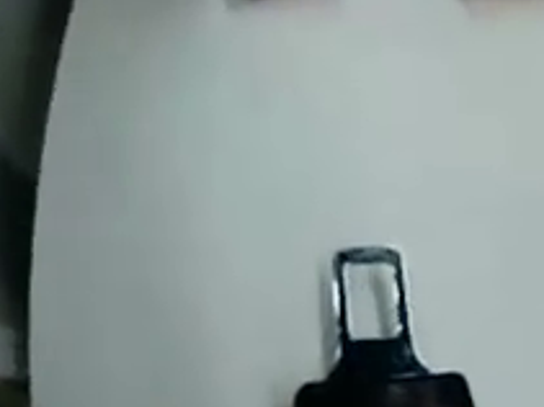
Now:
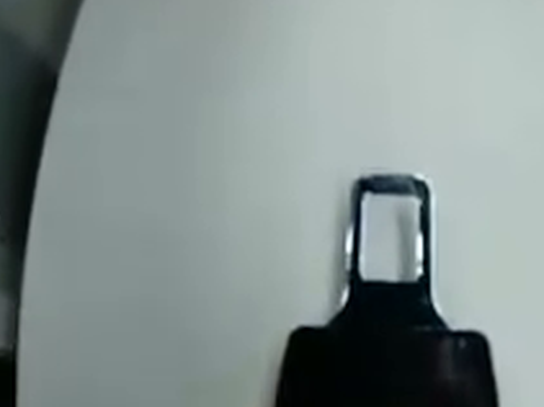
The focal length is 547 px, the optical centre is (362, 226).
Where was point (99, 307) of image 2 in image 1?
[103, 332]
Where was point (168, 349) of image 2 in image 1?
[171, 361]
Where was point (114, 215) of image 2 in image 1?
[109, 251]
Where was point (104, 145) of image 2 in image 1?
[93, 192]
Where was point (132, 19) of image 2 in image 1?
[106, 81]
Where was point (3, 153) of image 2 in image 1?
out of view
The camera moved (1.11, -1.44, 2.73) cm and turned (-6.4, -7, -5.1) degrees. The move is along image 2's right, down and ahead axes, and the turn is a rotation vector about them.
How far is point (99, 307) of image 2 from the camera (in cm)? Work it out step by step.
Match in image 1: (103, 332)
Lens distortion: too large to triangulate
Depth ≈ 14.3 cm
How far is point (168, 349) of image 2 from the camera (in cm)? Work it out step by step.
Match in image 1: (171, 361)
Lens distortion: too large to triangulate
Depth ≈ 13.9 cm
